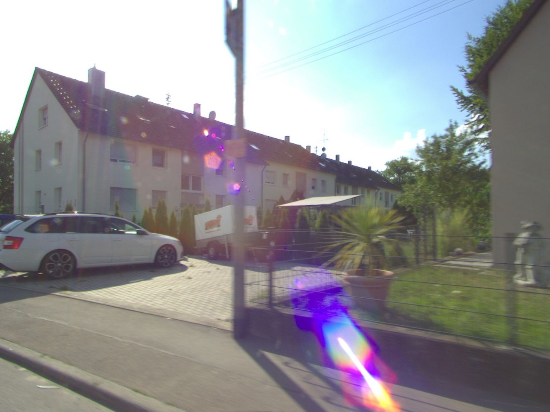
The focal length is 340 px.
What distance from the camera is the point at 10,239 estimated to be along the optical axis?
6754 millimetres

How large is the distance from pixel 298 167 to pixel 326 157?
17.3 metres

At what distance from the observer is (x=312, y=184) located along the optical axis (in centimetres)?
3948

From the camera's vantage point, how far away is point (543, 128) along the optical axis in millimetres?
6810

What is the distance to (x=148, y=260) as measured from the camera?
349 inches

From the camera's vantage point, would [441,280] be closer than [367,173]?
Yes

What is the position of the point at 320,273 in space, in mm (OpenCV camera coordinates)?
(1202, 1729, 9046)

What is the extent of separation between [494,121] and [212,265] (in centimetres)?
794

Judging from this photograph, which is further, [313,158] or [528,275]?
[313,158]

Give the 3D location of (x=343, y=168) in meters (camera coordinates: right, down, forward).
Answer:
(11.10, -5.95, 55.94)

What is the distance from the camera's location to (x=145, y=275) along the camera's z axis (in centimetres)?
832

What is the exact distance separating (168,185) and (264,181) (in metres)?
11.4

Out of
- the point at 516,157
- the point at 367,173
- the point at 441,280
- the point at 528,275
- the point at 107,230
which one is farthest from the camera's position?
the point at 367,173

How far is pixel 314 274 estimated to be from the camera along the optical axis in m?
8.57

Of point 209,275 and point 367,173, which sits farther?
point 367,173

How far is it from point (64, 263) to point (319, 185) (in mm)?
34401

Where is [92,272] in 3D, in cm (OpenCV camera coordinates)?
(-482, 168, 866)

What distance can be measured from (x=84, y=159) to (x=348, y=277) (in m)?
16.5

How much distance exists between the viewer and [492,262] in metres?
8.87

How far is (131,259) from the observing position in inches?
335

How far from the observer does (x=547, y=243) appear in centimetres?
671

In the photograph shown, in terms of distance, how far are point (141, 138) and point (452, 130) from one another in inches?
668

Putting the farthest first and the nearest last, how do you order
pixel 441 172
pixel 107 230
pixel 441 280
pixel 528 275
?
pixel 441 172, pixel 107 230, pixel 441 280, pixel 528 275
